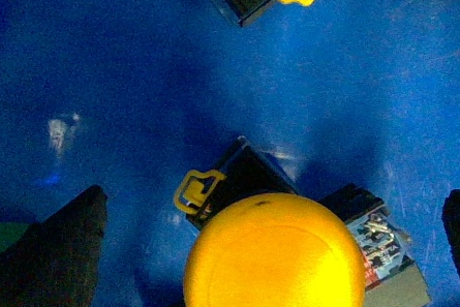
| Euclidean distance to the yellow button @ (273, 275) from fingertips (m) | 0.022 |
